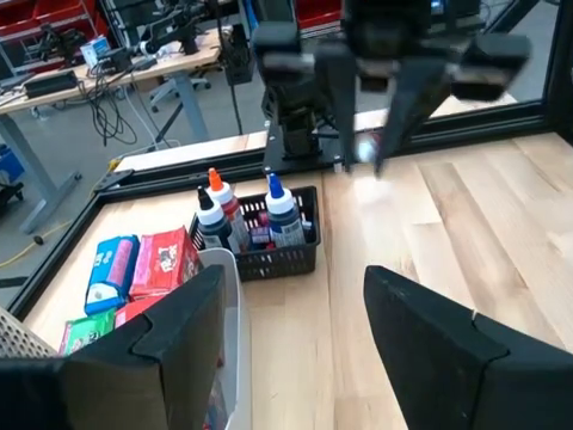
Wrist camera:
From the tips of the fingers, how far forward along the approach axis is the basket at pixel (284,262)?
roughly 28.4 centimeters
Robot self-check: advance 10 centimeters in gripper direction; still short of the small bottle at pixel (281,204)?
yes
